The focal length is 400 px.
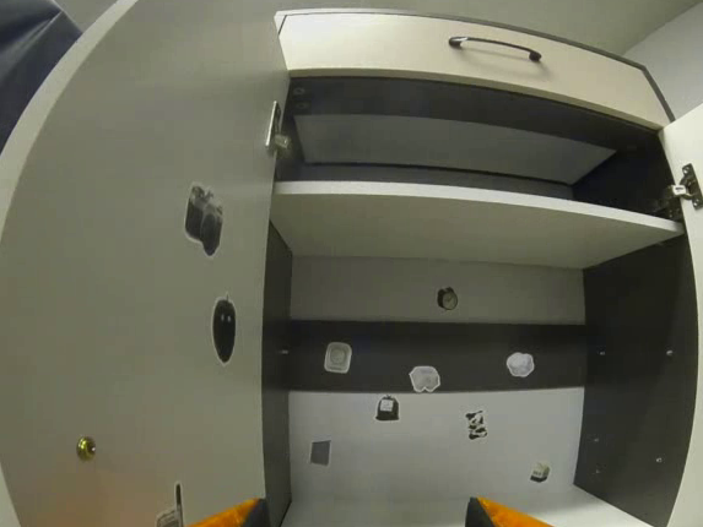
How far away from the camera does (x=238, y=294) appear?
0.817ft

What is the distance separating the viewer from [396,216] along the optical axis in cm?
42.1

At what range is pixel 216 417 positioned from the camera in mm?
188

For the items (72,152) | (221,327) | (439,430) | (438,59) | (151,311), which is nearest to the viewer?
(72,152)

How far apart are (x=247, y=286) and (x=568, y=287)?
50.8 centimetres

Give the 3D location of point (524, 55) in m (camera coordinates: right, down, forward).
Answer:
(0.219, -0.330, 0.421)

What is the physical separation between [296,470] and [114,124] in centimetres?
56.1

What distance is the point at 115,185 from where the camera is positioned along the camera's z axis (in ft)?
0.368

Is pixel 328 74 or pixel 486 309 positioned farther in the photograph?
pixel 486 309

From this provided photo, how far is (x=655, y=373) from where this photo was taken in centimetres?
36.2

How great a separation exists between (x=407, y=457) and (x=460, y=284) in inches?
11.95

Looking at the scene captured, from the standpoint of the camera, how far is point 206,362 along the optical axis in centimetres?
18.6

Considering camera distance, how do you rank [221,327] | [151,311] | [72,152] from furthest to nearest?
1. [221,327]
2. [151,311]
3. [72,152]

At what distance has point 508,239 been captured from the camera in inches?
18.28

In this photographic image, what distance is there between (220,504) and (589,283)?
1.987 feet

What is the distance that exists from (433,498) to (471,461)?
0.088 metres

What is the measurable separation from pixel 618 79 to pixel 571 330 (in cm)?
45.8

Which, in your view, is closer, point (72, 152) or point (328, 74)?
point (72, 152)

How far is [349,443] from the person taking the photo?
51.1cm

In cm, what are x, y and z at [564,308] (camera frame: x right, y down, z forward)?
(33.6, 6.8, 55.0)

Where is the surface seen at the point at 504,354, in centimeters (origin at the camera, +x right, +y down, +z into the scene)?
(22.9, 14.8, 53.5)

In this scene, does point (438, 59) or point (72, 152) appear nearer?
point (72, 152)

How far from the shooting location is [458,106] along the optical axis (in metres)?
0.455
